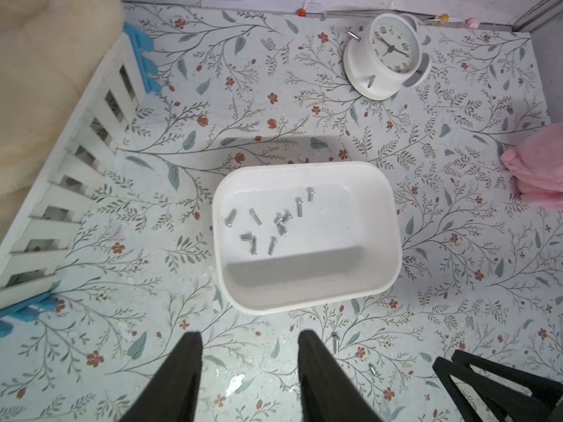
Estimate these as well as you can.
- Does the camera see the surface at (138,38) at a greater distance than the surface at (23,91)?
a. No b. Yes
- b
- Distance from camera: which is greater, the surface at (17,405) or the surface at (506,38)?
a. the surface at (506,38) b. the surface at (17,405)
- a
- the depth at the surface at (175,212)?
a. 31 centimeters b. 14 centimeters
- a
